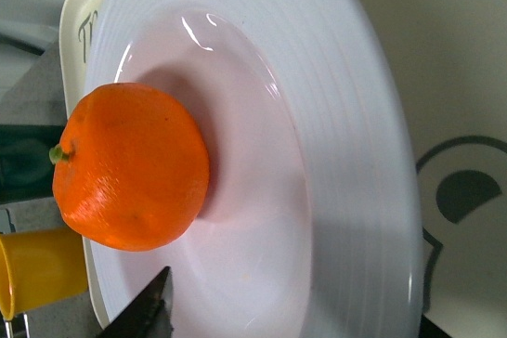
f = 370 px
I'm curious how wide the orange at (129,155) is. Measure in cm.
6.7 centimetres

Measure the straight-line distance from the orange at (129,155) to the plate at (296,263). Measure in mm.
77 millimetres

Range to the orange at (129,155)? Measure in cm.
14.3 centimetres

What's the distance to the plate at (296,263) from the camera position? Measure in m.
0.142 metres

